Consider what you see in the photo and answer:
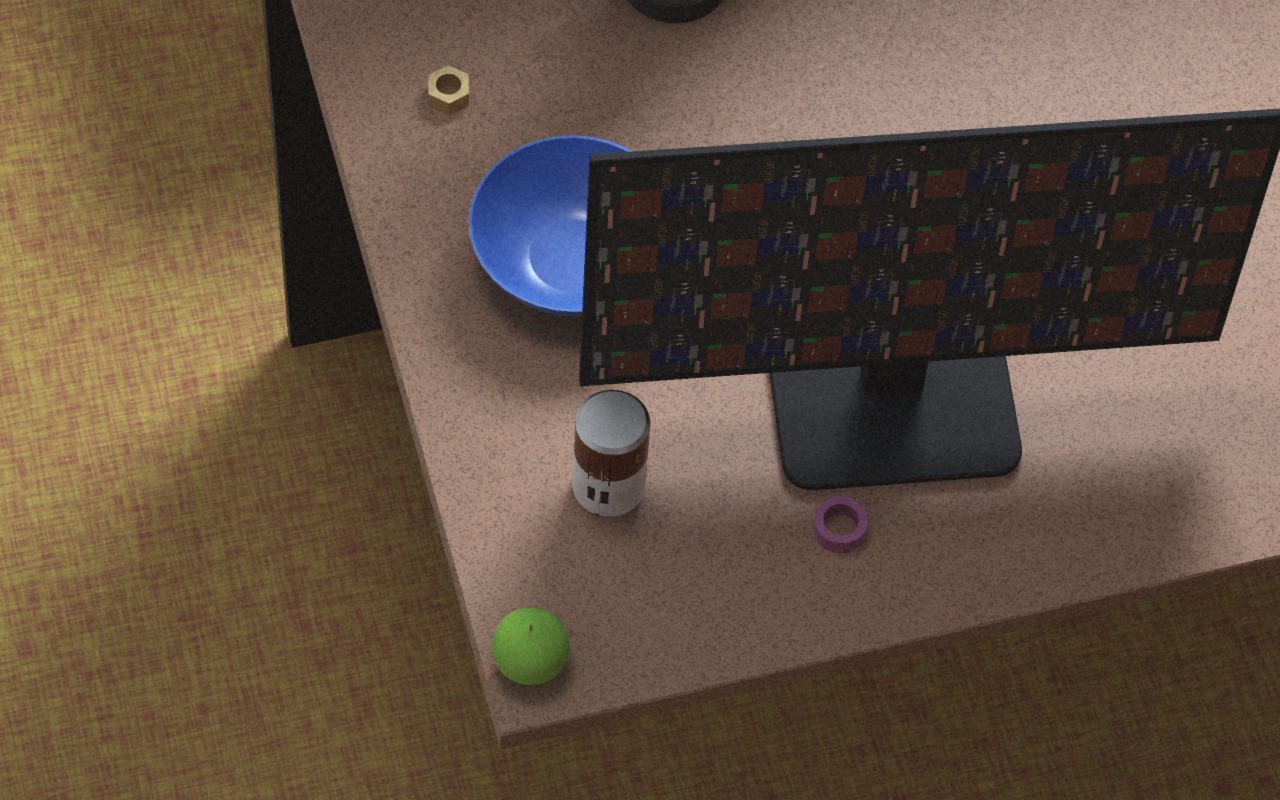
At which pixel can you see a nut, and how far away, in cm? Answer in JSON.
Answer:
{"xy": [452, 80], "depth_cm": 376.1}

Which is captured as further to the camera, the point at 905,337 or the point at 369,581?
the point at 369,581

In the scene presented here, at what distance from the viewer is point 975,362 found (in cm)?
362.2

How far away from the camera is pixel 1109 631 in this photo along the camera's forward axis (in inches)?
174.99

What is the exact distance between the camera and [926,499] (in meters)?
3.558

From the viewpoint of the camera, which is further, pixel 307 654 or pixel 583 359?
pixel 307 654

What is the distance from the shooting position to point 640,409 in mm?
3454

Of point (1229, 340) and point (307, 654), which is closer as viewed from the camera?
point (1229, 340)

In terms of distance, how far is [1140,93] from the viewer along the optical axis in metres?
3.795

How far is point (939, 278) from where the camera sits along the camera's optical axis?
11.210ft

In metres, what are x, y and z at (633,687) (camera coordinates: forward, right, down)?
(3.452, -0.006, 0.253)

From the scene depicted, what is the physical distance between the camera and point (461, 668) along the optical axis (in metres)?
4.391

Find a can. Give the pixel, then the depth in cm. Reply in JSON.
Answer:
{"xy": [610, 453], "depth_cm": 343.4}

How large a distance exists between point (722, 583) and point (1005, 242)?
406 millimetres

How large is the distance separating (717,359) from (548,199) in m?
0.293

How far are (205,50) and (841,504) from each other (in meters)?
1.549

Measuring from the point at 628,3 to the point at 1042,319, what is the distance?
58.8 centimetres

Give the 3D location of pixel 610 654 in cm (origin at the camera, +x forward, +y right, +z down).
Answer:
(346.7, -2.6, 22.5)

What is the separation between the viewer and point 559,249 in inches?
144.69
